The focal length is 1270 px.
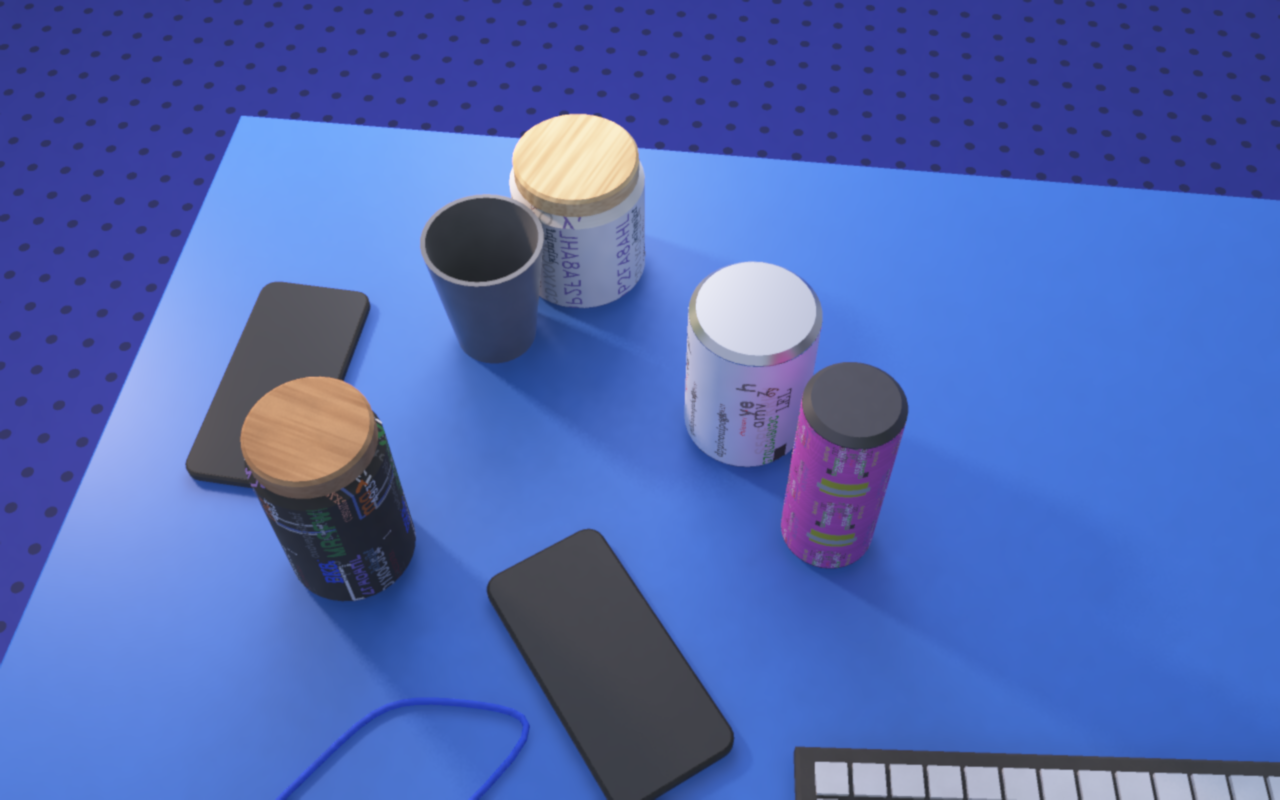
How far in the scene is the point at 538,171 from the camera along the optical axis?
0.772m

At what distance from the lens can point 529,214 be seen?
767mm

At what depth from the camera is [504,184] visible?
906 millimetres

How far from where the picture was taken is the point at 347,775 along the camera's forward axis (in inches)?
26.05

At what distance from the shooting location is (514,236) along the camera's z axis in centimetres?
79.3

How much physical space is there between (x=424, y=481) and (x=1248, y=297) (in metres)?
0.551

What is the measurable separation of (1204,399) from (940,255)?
0.191 meters

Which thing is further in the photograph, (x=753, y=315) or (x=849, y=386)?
(x=753, y=315)

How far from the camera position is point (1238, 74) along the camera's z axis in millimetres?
1968

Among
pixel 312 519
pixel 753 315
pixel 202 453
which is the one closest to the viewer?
pixel 312 519

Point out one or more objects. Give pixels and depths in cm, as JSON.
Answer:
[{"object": "phone", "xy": [272, 358], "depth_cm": 80.8}, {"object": "jar", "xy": [583, 207], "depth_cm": 76.1}]

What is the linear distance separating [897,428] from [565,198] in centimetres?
25.5

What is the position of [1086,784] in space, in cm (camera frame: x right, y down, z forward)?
(22.5, 19.3, 63.9)

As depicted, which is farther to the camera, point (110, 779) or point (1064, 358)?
point (1064, 358)

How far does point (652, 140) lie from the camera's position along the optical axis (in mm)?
1893

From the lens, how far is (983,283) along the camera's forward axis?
850 millimetres

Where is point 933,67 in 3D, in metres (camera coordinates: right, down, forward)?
(0.458, -0.519, 1.982)

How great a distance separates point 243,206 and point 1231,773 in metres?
0.711
